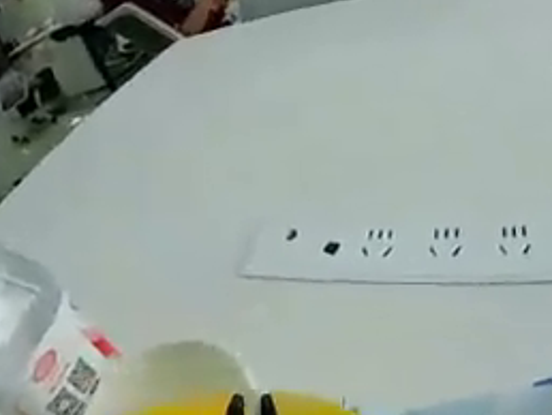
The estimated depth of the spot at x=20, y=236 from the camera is 0.470 meters.
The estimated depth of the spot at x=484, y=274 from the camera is 0.239 meters.
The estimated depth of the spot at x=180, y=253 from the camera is 0.349 meters.
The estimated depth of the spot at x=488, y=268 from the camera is 0.242 meters.
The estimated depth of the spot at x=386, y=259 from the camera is 0.275 meters.
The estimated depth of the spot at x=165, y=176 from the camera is 0.455 meters.
